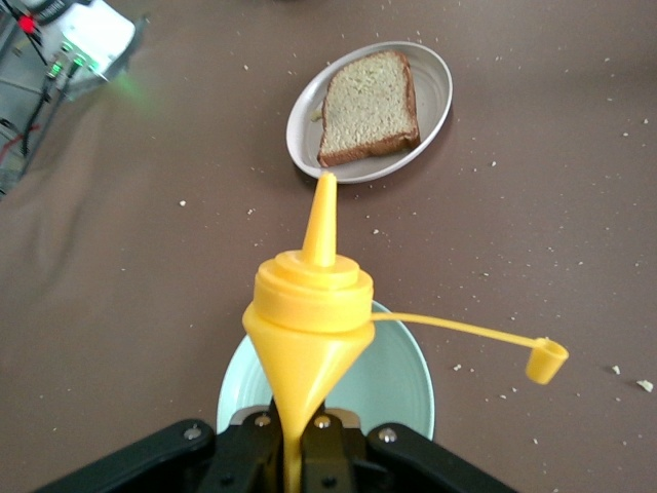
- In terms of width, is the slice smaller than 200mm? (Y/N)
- Y.
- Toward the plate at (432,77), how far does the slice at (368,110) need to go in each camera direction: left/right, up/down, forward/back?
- Right by 70mm, up by 33mm and back by 11mm.
